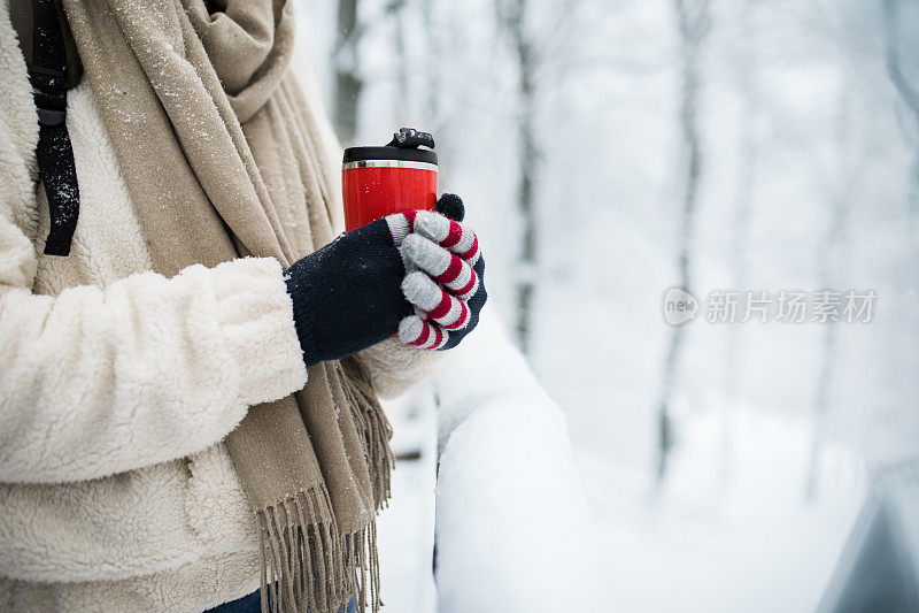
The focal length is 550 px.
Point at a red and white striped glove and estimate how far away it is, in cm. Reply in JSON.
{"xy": [439, 275], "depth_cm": 40.4}
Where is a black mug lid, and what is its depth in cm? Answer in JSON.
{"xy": [388, 154], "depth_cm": 44.5}
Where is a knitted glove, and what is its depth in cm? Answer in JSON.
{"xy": [377, 284], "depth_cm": 39.9}
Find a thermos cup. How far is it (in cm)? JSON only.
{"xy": [390, 178], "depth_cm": 44.7}
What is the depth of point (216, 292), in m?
0.375
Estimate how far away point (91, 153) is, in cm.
39.8
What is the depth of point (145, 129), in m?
0.414
